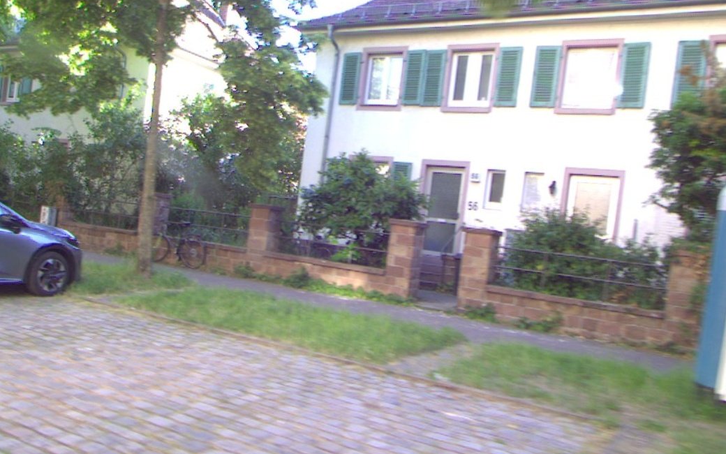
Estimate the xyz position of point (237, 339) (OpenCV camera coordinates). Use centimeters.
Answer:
(-150, 129, 815)

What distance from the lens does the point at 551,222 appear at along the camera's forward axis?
41.7 feet

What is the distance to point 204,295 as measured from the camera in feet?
34.4

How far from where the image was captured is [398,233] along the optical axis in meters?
13.0

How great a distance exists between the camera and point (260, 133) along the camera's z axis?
39.3 feet

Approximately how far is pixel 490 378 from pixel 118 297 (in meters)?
5.72

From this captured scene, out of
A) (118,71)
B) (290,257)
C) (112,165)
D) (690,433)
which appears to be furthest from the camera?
(112,165)

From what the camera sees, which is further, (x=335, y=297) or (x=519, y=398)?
(x=335, y=297)

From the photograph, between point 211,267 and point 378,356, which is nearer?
point 378,356

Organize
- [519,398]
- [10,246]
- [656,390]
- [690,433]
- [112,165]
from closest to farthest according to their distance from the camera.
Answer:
[690,433] → [519,398] → [656,390] → [10,246] → [112,165]

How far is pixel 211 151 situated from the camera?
64.4 feet

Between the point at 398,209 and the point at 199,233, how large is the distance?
5477mm

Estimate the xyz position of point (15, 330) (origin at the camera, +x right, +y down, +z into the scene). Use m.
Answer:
(-3.71, 1.07, 7.20)

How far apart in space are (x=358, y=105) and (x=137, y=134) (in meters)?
8.19

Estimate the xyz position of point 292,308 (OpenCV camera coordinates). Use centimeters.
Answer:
(-107, 120, 1039)

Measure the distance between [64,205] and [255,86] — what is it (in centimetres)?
945

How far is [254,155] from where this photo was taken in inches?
494

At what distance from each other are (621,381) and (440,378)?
2077mm

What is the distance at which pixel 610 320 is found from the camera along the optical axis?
36.4 feet

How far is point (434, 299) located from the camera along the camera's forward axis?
1434 cm

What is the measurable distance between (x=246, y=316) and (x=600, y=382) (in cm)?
445

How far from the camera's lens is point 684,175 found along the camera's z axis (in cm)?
1076

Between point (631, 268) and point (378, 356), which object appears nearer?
point (378, 356)
